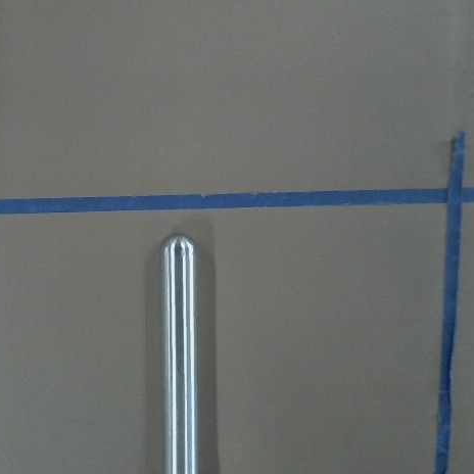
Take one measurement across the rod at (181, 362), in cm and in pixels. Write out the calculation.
True span ≈ 2.2 cm
Endpoints: (164, 362), (196, 362)
Apparent span = 196 - 164 = 32 px
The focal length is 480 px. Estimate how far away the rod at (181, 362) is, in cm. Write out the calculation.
Distance from the camera = focal length × true span / apparent span = 480 × 2.2 / 32 = 33.0 cm
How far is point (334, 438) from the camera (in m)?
0.339
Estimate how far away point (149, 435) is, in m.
0.339
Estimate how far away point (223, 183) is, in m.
0.312
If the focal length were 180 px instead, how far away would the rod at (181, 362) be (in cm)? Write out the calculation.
Distance from the camera = focal length × true span / apparent span = 180 × 2.2 / 32 = 12.4 cm
